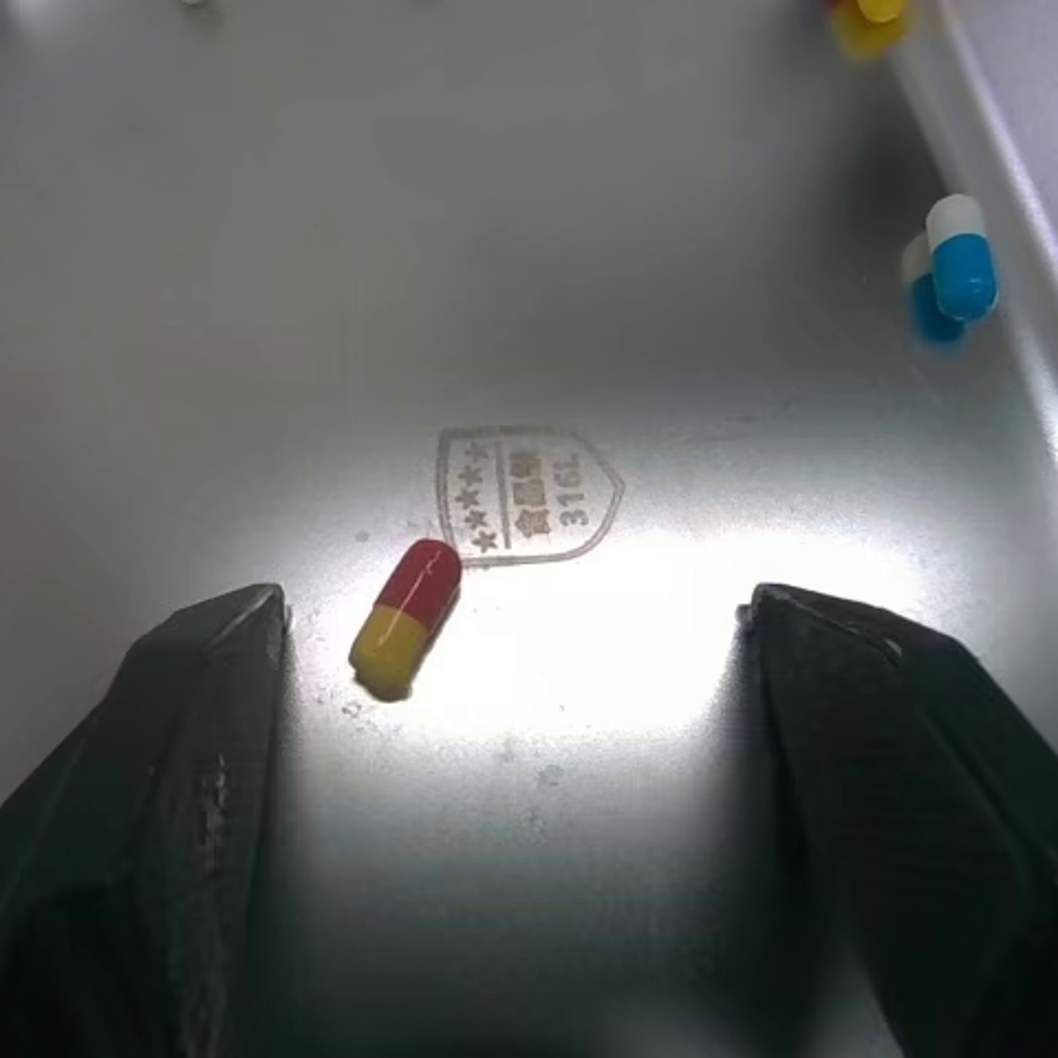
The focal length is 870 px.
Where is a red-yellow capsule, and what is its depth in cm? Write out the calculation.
Pixel: (406, 613)
Edge pixels: (368, 691), (446, 543)
Apparent size = √((446 − 368)² + (691 − 543)²) = 167 px
Physical size ≈ 2.0 cm
Depth = focal length × physical size / apparent size = 870 × 2.0 / 167 = 10.4 cm
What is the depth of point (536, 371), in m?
0.123
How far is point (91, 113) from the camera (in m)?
0.144
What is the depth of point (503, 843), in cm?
9.7
